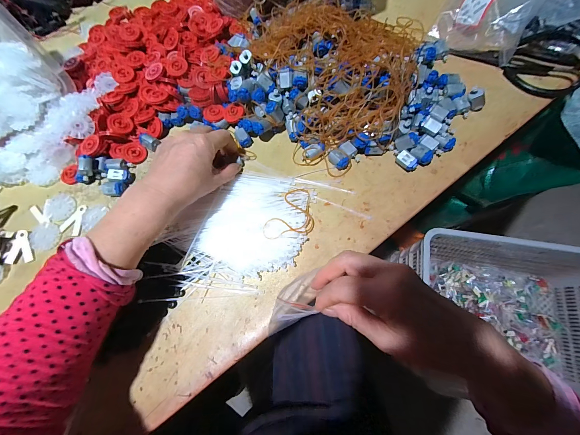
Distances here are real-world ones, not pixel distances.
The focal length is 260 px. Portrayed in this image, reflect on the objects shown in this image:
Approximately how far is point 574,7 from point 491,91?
144 millimetres

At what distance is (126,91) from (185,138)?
19.7 centimetres

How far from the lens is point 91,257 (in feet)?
0.73

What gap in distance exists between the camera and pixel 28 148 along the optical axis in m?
0.38

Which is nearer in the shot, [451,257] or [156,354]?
[156,354]

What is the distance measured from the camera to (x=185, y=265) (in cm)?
32.5

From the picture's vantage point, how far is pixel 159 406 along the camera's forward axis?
0.28 meters

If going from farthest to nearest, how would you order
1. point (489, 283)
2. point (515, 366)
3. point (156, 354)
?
point (489, 283) > point (156, 354) > point (515, 366)

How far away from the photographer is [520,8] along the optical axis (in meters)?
0.35

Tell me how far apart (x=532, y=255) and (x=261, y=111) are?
107.5 cm

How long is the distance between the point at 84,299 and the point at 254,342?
0.564ft

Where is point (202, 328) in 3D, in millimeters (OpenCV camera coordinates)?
(-105, 132, 306)

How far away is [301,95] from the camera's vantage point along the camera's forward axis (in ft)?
1.18

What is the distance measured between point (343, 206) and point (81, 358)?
31.2 cm

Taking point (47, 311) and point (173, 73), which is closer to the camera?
point (47, 311)

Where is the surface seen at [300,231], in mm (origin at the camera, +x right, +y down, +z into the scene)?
(14, 17, 326)

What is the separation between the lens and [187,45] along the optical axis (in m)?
0.43

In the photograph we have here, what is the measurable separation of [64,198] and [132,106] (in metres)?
0.17

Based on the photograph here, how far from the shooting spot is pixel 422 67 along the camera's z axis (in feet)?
1.15

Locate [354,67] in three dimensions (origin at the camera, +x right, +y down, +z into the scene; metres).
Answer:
(0.083, -0.192, 0.329)

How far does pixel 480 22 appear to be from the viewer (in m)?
0.39

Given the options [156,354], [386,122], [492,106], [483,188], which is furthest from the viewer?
[483,188]

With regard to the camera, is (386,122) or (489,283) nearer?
(386,122)
